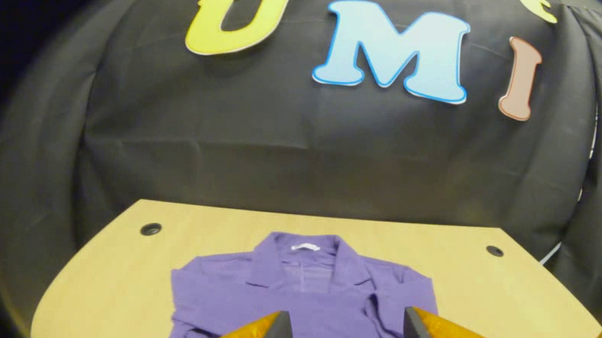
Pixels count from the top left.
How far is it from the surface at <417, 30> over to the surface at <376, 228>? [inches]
24.4
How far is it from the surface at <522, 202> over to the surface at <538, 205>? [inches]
2.8
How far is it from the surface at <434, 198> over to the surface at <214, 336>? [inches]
25.3
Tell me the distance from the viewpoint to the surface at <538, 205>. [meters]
0.511
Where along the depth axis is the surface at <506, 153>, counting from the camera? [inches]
21.0
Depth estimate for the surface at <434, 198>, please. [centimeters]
60.6
